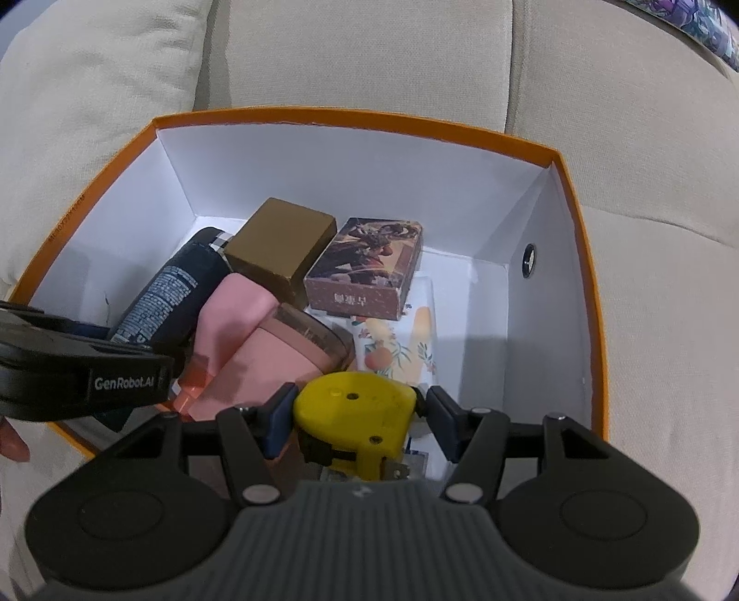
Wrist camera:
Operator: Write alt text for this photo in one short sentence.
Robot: A black gripper reaches into an orange-rimmed white bin of assorted items on a beige sofa.
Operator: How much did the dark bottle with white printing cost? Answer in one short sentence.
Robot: I can't tell from the photo what the bottle cost.
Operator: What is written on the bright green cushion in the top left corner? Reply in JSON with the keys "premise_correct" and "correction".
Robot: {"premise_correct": false, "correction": "The cushion in the top left corner is beige, not bright green, and no writing can be seen on it."}
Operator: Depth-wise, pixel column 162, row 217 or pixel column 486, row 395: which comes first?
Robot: pixel column 486, row 395
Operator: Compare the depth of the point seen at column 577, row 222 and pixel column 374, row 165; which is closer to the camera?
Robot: the point seen at column 577, row 222
